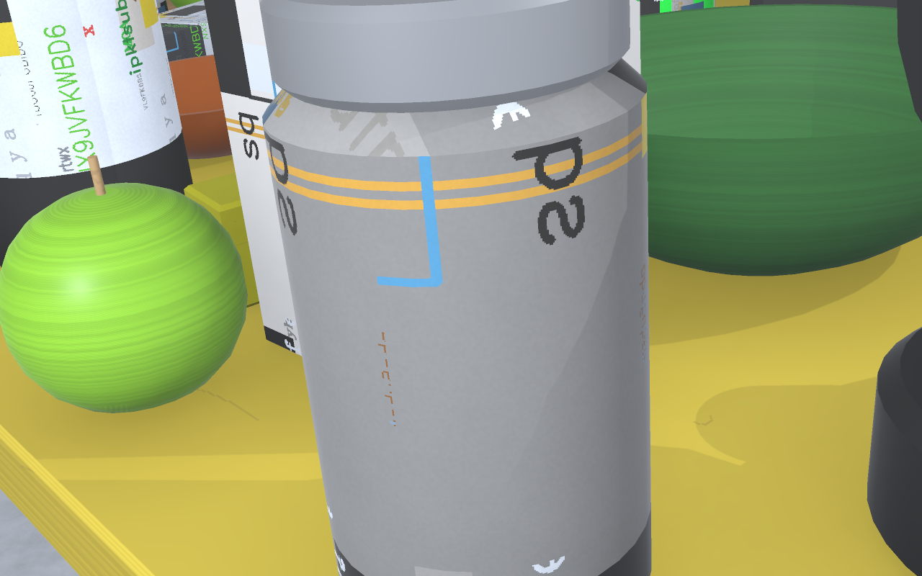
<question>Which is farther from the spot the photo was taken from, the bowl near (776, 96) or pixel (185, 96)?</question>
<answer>That would be pixel (185, 96).</answer>
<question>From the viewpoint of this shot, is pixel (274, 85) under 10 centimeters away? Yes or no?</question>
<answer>no</answer>
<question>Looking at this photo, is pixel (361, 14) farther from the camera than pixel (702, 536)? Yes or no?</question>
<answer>no</answer>
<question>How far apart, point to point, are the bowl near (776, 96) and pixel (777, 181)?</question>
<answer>Approximately 15.7 centimeters.</answer>
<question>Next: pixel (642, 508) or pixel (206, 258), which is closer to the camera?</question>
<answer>Pixel (642, 508), by the look of it.</answer>
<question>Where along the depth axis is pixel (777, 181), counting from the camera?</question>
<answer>I'd say 27.5 centimeters.</answer>
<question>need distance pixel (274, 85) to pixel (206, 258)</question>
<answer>Estimated: 4.8 centimeters.</answer>
